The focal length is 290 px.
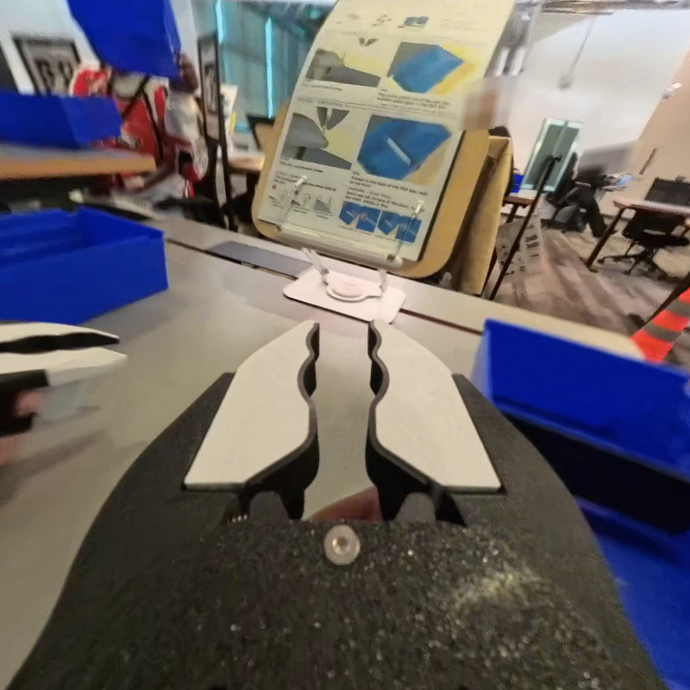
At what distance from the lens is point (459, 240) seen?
5.187 ft

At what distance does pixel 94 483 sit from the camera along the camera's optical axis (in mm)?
251

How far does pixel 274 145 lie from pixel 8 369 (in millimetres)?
464

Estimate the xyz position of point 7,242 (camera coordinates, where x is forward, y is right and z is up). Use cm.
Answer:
(46.0, -53.6, 16.3)

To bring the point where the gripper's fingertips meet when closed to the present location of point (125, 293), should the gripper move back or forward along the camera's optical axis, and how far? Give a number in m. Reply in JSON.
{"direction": "forward", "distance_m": 0.321}

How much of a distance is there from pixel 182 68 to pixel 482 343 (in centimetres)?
133.0

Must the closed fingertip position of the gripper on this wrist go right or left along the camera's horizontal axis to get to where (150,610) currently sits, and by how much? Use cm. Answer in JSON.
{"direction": "left", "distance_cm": 2.8}

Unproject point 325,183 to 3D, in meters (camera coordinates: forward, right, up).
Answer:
(0.461, -0.031, 0.258)

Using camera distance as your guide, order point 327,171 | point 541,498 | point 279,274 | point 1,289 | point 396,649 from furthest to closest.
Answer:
point 279,274, point 327,171, point 1,289, point 541,498, point 396,649

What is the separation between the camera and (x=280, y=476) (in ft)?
0.218

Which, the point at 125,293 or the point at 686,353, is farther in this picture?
the point at 686,353

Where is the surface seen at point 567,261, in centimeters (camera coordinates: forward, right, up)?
(372.7, 286.6, 108.0)

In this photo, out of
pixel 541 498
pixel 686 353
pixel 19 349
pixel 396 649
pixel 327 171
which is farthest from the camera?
pixel 686 353

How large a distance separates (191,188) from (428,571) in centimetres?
175.7

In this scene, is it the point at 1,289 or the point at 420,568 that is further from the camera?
the point at 1,289

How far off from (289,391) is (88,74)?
1.558 m

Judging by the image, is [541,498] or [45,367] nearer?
[541,498]

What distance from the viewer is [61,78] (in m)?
1.347

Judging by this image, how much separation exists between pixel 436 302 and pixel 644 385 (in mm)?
355

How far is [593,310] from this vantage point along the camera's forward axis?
2487 millimetres

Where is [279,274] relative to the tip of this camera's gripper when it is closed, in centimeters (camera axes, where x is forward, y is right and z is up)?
(51.3, -14.7, 15.1)

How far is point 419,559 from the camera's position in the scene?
0.048 m

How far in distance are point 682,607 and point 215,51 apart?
5.071 ft

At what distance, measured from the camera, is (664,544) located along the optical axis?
0.258 meters

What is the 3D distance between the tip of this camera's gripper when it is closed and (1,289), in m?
0.432

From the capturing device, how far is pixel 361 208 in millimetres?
447

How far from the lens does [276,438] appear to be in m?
0.072
